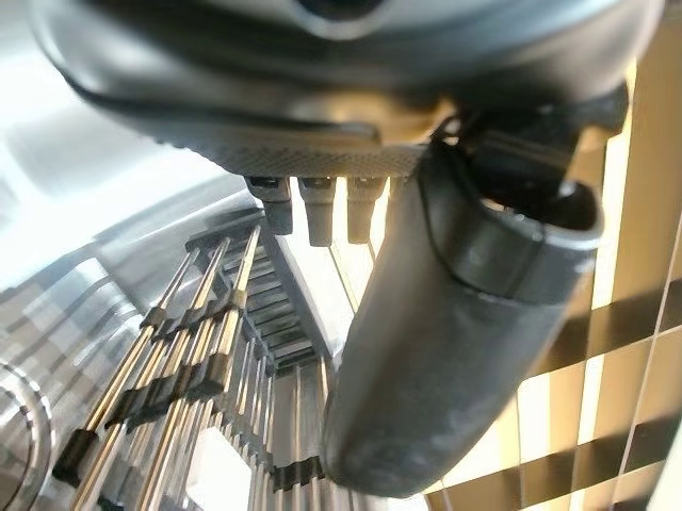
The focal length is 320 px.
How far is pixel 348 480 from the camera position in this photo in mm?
87

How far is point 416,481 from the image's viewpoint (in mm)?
79

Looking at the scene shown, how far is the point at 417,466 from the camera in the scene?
75mm

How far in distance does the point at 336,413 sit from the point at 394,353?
0.03 metres

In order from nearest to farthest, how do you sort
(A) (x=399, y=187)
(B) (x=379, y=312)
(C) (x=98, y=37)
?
1. (C) (x=98, y=37)
2. (B) (x=379, y=312)
3. (A) (x=399, y=187)

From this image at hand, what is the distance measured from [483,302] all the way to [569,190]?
28 mm

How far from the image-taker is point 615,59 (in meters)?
0.05

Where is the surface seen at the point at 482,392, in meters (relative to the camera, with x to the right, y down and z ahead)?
(0.024, 0.023, 0.062)

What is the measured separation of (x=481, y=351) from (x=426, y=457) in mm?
32

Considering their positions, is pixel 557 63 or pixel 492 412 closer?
pixel 557 63

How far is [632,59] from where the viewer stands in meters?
0.05

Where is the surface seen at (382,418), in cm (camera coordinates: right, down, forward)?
(0.6, 3.2, 7.1)

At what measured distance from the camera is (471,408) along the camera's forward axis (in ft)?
0.21

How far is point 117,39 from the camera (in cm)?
4.4

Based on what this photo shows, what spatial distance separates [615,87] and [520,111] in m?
0.01

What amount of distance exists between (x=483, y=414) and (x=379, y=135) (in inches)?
2.28

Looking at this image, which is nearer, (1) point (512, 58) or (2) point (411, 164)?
(1) point (512, 58)

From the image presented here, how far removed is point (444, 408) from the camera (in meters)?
0.06

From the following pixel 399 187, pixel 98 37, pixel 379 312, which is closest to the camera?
pixel 98 37

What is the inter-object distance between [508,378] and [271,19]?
68mm

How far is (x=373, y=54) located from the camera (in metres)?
0.04

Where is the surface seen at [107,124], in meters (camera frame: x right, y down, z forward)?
(-0.226, -0.133, 0.295)

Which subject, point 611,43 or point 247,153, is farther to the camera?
point 247,153
